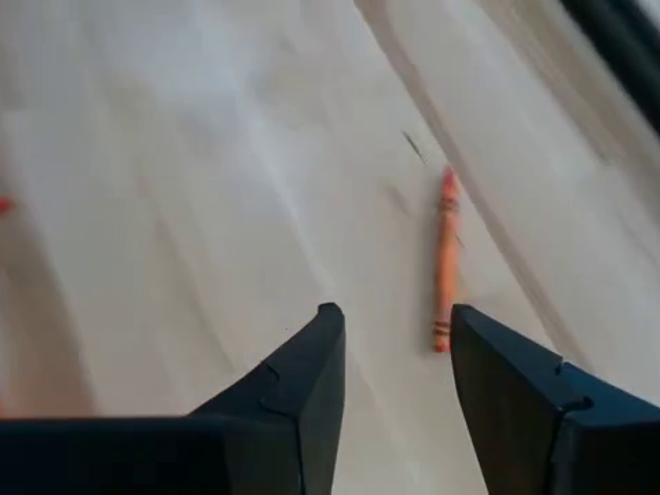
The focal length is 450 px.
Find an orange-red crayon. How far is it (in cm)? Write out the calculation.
Pixel: (446, 253)
Edges: (443, 351), (451, 170)
Size in pixels = √((451 - 443)² + (351 - 170)²) = 181 px
Real size ≈ 9.1 cm
Distance = focal length · real size / size in pixels = 450 · 9.1 / 181 = 22.6 cm
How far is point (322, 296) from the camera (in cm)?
22.8
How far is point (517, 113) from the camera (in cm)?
23.2
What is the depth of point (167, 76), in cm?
26.5
